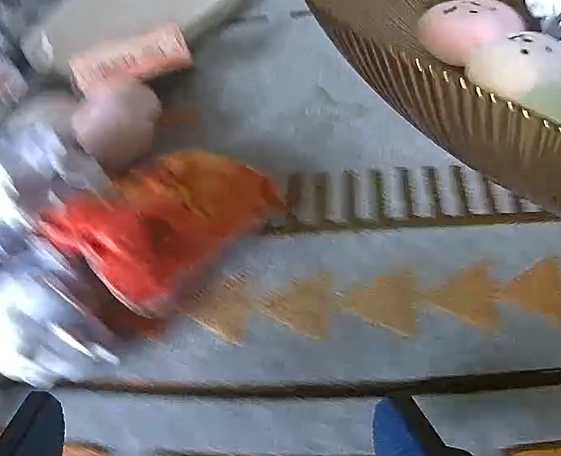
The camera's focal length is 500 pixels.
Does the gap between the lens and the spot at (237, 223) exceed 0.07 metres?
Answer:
yes
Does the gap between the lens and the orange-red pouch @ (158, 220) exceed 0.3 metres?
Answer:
no
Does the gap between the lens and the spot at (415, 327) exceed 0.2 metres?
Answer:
no
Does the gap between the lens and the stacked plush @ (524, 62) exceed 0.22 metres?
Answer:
no
